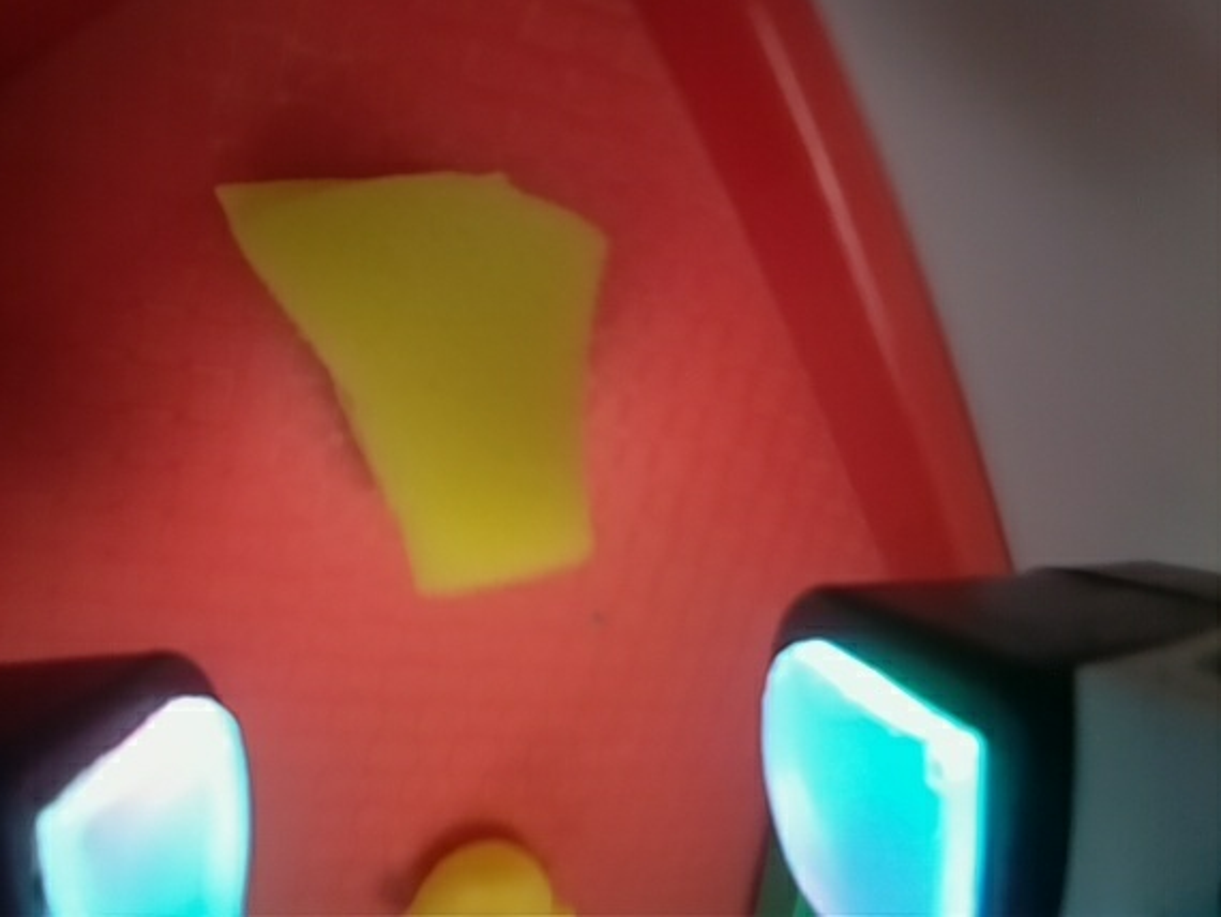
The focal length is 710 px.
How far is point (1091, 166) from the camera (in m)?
0.143
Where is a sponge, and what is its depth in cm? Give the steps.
Location: (440, 371)
Edge pixels: (409, 176), (433, 593)
Apparent size = √((433 - 409)² + (593 - 176)²) = 418 px
True size ≈ 7.5 cm
Depth = focal length · true size / apparent size = 710 · 7.5 / 418 = 12.7 cm
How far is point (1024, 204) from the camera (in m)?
0.143
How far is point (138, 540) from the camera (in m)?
0.118
